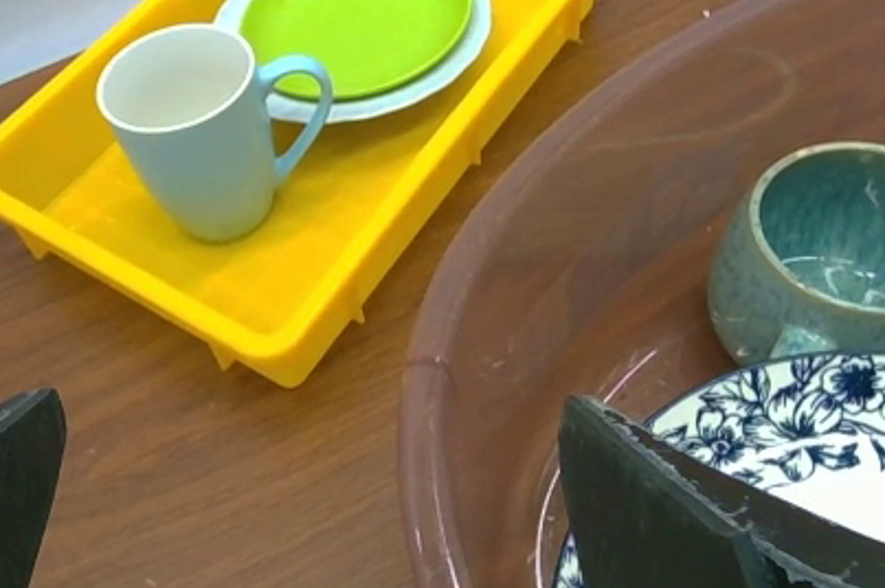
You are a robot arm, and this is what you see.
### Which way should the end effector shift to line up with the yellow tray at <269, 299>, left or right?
left

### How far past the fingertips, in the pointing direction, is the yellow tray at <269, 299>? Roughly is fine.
23 cm

